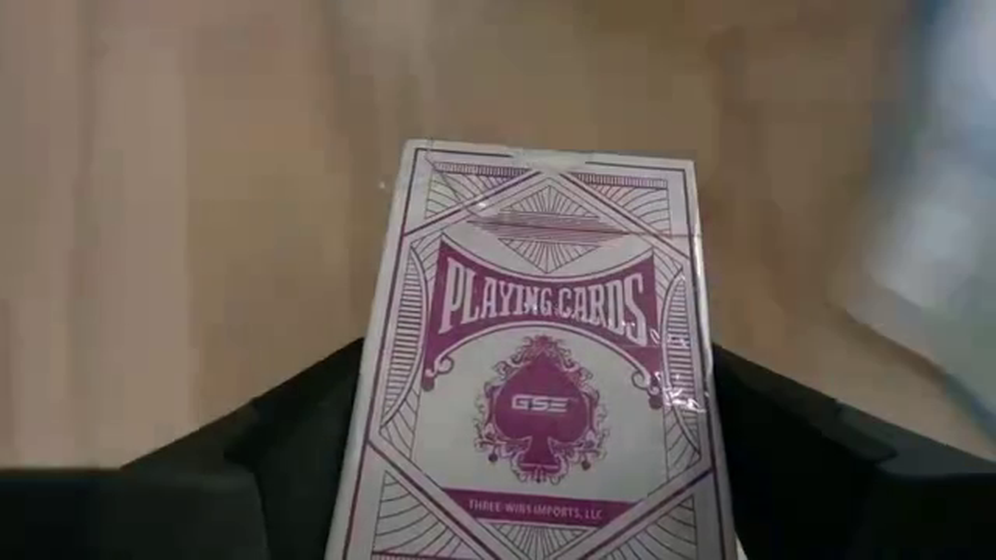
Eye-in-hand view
<question>How far away from the viewer does the card pack seen at (536, 395) sit? Use inches.</question>
<answer>about 3.3 in</answer>
